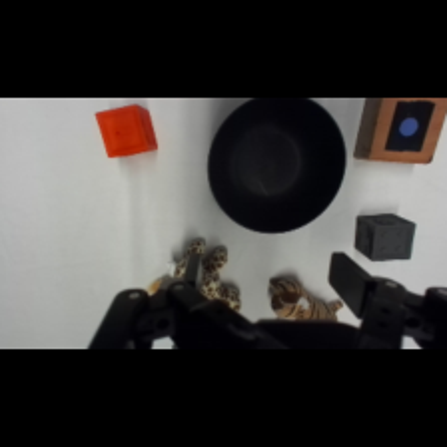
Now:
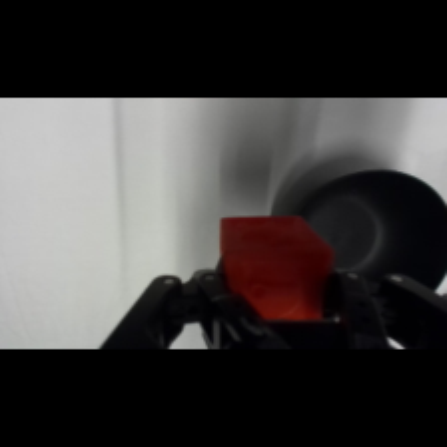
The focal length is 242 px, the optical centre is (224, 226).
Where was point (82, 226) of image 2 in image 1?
[52, 155]
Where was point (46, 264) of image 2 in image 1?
[22, 190]
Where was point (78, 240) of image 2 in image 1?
[49, 168]
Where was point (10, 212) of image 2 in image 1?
out of view
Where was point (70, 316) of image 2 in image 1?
[45, 238]
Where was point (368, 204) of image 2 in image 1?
[290, 134]
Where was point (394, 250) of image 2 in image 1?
[311, 173]
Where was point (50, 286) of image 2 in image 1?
[27, 210]
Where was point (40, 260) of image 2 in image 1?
[17, 186]
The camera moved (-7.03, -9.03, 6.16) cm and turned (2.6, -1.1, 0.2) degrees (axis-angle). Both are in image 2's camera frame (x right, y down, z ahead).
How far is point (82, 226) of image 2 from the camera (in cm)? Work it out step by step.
Same point in image 1: (52, 155)
Lens distortion: small
With the camera's turn undone = (52, 155) rotated by (-2.6, 1.1, -0.2) degrees = (61, 168)
Parallax in y = 168 - 226 = -58 px
Pixels from centre = 168 - 226 = -58 px
Depth = (focal length × move down - pixels from centre × move ahead) / parallax = (242 × (-9.03) - (-58) × 6.16) / (-58) = (-2185.26 - (-357.28)) / (-58) = -1827.98 / (-58) = 31.5 cm
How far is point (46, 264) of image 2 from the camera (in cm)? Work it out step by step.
Same point in image 1: (22, 190)
Lens distortion: small
With the camera's turn undone = (22, 190) rotated by (-2.6, 1.1, -0.2) degrees = (31, 202)
Parallax in y = 202 - 264 = -62 px
Pixels from centre = 202 - 226 = -24 px
Depth = (focal length × move down - pixels from centre × move ahead) / parallax = (242 × (-9.03) - (-24) × 6.16) / (-62) = (-2185.26 - (-147.84)) / (-62) = -2037.42 / (-62) = 32.9 cm
